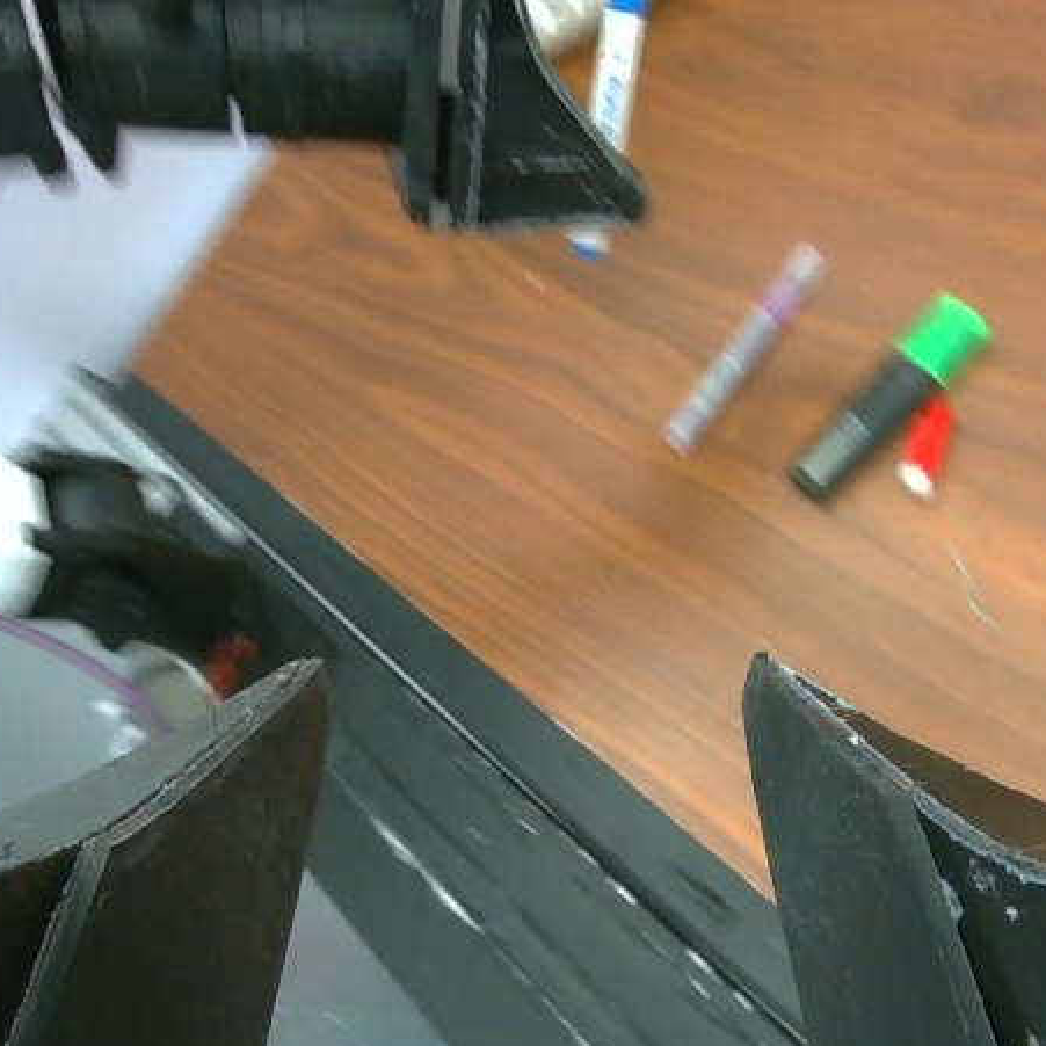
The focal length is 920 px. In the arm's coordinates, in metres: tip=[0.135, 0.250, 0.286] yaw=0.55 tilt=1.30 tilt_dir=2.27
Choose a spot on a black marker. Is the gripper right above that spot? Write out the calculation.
Black marker: pixel (926, 360)
Spot straight below the gripper: (847, 837)
Gap right in the image ≈ 0.062 m
Gap up in the image ≈ 0.197 m
Image right, in the arm's axes = (cos(yaw), sin(yaw)) = (cos(0.55), sin(0.55)) = (0.853, 0.523)
Image up, in the arm's axes = (-sin(yaw), cos(yaw)) = (-0.523, 0.853)
Move = gap right × image right + gap up × image up = 0.062 × (0.853, 0.523) + 0.197 × (-0.523, 0.853) = (-0.050, 0.200) m
Goal = tip + move = (0.135, 0.250) + (-0.050, 0.200) = (0.085, 0.450) m
Distance to move = √((-0.050)² + 0.200²) = 0.206 m
Lined up (within 0.02 m)? 0.206 ≥ 0.02, so no
